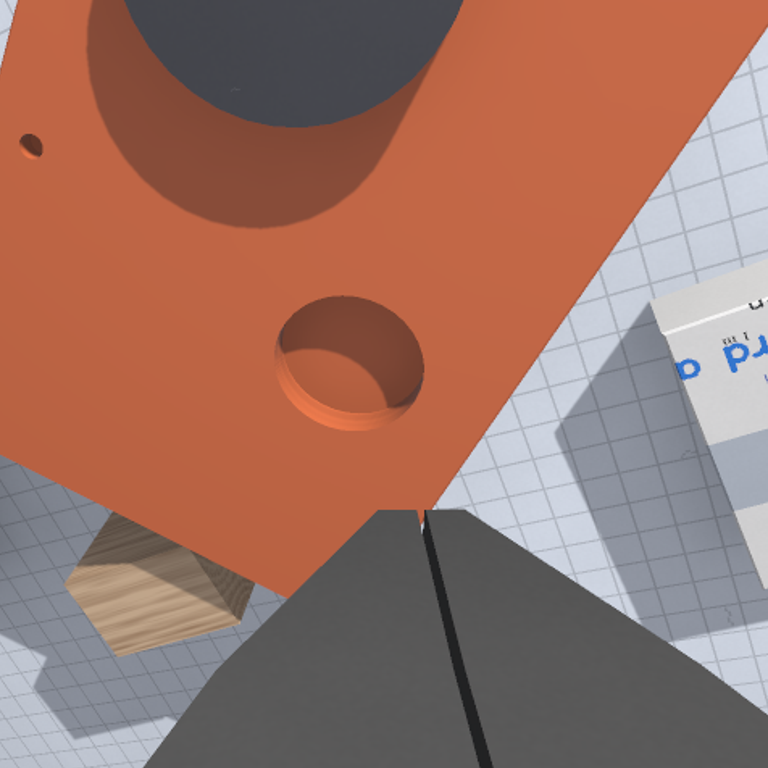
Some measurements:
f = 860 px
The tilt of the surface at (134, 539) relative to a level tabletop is 90 degrees.
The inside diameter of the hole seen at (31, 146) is 0.004 m.
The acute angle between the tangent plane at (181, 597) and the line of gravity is 90 degrees.
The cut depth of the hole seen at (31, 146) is 0.004 m.
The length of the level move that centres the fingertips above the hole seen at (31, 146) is 0.075 m.
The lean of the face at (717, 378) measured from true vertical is 90 degrees.
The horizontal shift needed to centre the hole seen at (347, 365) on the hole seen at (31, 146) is 0.064 m.
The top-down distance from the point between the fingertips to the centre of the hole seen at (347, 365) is 0.020 m.
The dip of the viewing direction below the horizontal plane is 61 degrees.
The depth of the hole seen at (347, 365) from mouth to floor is 0.006 m.
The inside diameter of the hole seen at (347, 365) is 0.026 m.
